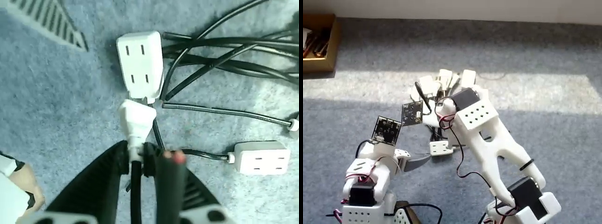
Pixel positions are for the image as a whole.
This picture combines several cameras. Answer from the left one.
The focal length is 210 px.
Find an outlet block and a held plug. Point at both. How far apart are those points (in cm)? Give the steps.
Outlet block: pixel (140, 63), depth ≈ 15.5 cm
Held plug: pixel (136, 118), depth ≈ 13.7 cm
Offset across the image ≈ 4.0 cm
Depth offset = 15.5 - 13.7 = 1.8 cm
Distance = sqrt(offset across the image^2 + depth offset^2) = sqrt(4.0^2 + 1.8^2) = 4.4 cm
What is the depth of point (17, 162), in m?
0.21
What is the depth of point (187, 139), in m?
0.21
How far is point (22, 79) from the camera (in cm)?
17.8
